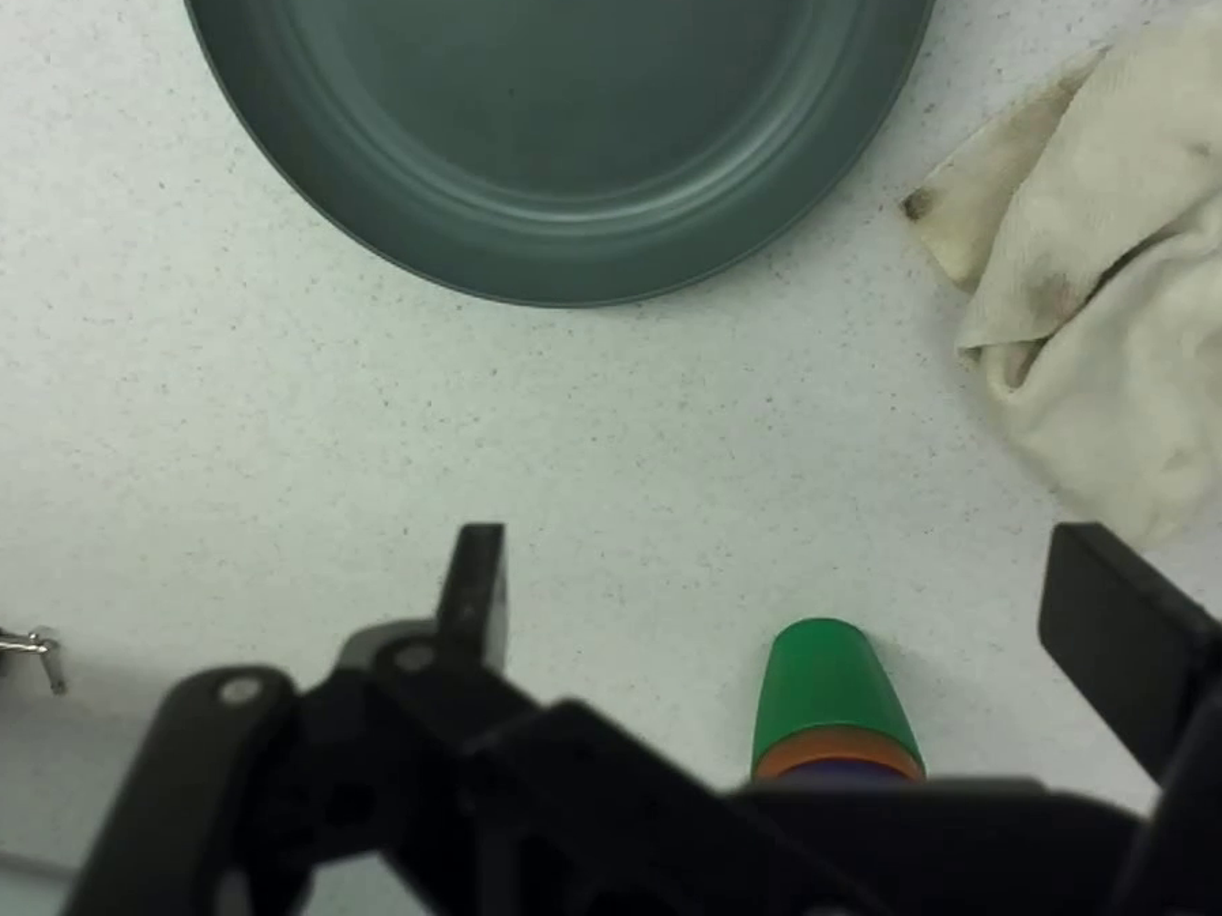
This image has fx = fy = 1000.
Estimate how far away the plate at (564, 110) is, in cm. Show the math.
True size ≈ 22.8 cm
Edge pixels: (244, 121), (881, 121)
Size in pixels = 881 − 244 = 637 px
Distance from the camera = focal length × true size / size in pixels = 1000 × 22.8 / 637 = 35.8 cm
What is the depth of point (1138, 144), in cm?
36.2
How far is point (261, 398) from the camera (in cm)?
47.4
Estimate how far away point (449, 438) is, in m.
0.47
